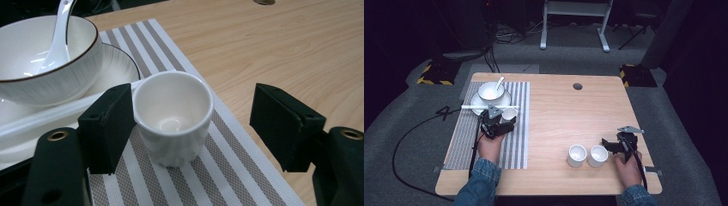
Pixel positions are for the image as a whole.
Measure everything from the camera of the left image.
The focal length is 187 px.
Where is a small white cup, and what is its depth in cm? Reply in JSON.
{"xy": [173, 116], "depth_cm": 20.0}
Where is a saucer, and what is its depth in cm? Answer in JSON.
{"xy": [118, 64], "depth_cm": 24.6}
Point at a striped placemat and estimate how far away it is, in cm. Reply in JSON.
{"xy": [240, 167], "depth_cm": 17.8}
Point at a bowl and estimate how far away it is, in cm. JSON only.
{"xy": [28, 50], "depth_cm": 20.9}
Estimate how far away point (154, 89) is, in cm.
16.8
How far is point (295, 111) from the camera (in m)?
0.077
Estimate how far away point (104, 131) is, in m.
0.073
